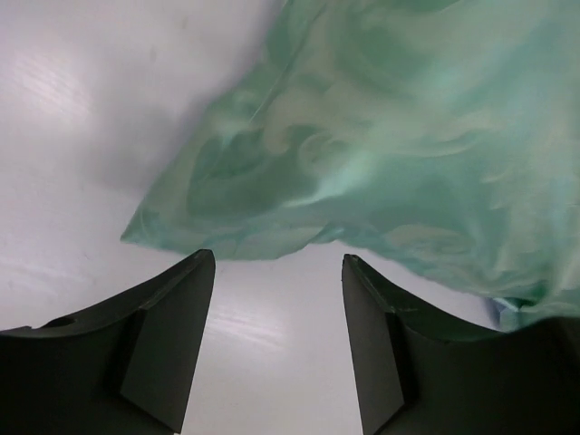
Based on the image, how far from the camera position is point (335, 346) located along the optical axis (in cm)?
44.1

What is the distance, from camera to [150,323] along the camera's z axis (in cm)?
8.5

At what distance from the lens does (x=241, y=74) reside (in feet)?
1.026

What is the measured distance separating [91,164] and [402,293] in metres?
0.270

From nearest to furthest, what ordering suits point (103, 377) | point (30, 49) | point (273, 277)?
point (103, 377), point (30, 49), point (273, 277)

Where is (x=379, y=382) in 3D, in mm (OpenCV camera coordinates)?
(22, 40, 88)

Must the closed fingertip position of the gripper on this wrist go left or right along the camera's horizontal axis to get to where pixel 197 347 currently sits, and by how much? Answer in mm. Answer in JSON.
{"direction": "left", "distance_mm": 26}

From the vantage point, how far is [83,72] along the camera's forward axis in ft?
0.864

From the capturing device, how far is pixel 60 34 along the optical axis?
0.252 m

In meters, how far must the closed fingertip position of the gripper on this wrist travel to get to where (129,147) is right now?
0.203

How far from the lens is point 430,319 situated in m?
0.080

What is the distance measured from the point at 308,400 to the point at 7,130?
0.414 meters

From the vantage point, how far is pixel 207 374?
374mm

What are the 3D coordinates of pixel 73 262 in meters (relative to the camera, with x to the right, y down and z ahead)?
(-0.179, 0.034, 0.293)

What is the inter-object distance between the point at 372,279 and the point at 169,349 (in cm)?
6.2

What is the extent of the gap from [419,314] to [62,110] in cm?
28.9

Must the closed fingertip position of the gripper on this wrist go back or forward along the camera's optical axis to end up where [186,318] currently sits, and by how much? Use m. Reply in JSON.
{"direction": "back", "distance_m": 0.037}

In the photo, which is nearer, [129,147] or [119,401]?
[119,401]

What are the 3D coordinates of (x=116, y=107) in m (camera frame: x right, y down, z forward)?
(-0.137, -0.089, 0.278)

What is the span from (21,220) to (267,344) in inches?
10.28

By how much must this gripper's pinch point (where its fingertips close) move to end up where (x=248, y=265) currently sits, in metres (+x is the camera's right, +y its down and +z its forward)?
(-0.036, 0.028, 0.213)

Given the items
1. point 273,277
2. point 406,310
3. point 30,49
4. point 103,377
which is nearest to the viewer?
point 103,377

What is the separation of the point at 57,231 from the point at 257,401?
0.282 metres

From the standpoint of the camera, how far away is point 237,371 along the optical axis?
389mm

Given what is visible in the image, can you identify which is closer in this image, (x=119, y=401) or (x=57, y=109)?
(x=119, y=401)

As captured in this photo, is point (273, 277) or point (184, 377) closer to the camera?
point (184, 377)

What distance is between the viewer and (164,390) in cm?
9.5
